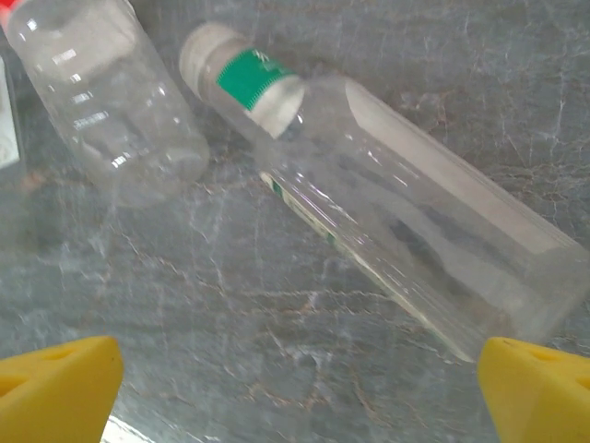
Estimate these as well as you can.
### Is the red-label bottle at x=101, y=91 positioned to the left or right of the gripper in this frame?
Left.

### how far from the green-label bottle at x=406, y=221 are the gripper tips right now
6.7 cm.

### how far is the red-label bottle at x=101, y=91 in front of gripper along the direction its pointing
10.9 cm.

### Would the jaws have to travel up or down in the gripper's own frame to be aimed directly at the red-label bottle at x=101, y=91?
Up.

